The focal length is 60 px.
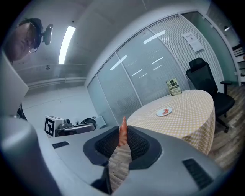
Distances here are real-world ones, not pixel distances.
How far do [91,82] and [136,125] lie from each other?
2.439 meters

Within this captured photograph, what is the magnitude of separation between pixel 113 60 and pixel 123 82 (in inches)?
28.30

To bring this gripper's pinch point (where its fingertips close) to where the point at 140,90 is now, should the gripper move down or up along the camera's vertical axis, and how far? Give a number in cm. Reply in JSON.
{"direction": "up", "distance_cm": 22.1}

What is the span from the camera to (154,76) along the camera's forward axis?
1.069 metres

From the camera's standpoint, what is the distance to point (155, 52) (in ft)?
3.054

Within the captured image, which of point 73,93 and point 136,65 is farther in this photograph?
point 73,93

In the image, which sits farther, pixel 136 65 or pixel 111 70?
pixel 111 70

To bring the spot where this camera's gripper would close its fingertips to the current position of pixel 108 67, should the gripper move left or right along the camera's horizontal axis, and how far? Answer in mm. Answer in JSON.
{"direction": "left", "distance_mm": 438}

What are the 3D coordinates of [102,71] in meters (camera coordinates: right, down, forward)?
(-0.697, -0.882, 1.799)

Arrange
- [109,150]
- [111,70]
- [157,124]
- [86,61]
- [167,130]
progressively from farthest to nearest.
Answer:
[86,61]
[111,70]
[157,124]
[167,130]
[109,150]

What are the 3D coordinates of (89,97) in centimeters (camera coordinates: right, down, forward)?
(-158.9, -0.1, 254.3)

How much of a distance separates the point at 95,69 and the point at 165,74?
225.4cm

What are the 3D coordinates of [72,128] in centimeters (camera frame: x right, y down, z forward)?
(-16.9, 10.2, 14.3)

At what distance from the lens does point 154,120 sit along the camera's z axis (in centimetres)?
43.8

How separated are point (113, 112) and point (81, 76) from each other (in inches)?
91.97

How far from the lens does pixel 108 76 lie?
1.705 metres

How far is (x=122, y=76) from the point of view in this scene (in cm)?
145.2

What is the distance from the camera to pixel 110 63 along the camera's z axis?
1572 millimetres

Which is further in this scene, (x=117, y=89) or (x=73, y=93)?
(x=73, y=93)

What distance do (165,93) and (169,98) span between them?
35.2 centimetres

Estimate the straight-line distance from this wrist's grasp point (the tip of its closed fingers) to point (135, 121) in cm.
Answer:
55.8

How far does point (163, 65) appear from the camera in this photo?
0.930 meters

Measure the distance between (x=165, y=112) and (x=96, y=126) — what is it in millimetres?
2304

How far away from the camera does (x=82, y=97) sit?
2.337 m

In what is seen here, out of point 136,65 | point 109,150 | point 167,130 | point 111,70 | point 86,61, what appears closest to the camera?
point 109,150

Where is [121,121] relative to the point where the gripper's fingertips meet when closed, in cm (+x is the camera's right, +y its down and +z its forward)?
(-2.8, 70.5, 166.1)

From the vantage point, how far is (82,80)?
2.395m
